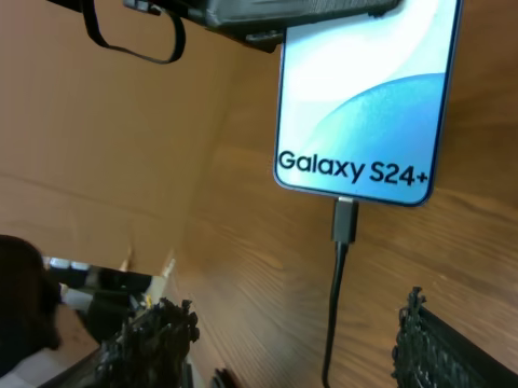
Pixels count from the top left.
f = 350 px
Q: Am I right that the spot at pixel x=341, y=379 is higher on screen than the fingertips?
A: no
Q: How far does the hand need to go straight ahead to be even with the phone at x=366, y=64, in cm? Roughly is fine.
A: 9 centimetres
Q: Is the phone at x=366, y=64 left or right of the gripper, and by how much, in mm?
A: 29 millimetres right
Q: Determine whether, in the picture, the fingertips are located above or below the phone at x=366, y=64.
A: below
